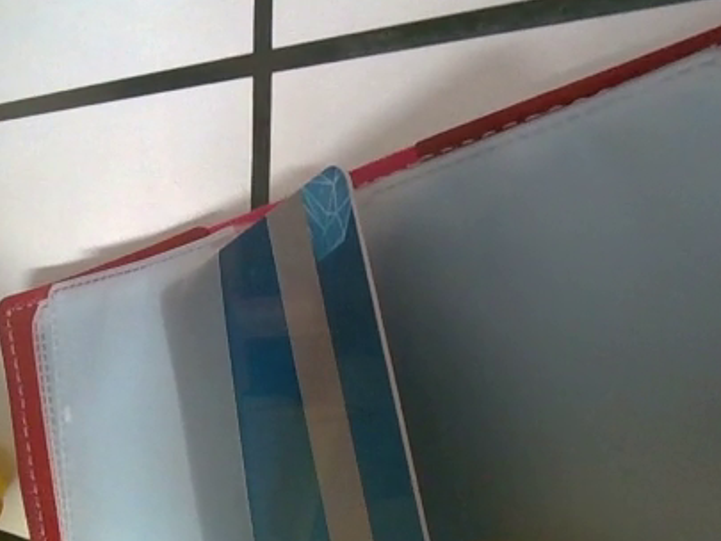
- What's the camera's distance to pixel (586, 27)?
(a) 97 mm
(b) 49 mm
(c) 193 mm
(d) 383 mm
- (a) 97 mm
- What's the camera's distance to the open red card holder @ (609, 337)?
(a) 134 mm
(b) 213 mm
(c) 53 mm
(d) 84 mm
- (d) 84 mm
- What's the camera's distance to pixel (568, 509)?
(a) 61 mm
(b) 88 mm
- (b) 88 mm
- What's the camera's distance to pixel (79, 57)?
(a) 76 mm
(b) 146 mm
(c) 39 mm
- (b) 146 mm
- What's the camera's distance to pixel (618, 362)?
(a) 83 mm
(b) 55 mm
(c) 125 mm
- (a) 83 mm
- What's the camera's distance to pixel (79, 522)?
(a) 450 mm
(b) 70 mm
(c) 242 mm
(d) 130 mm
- (d) 130 mm
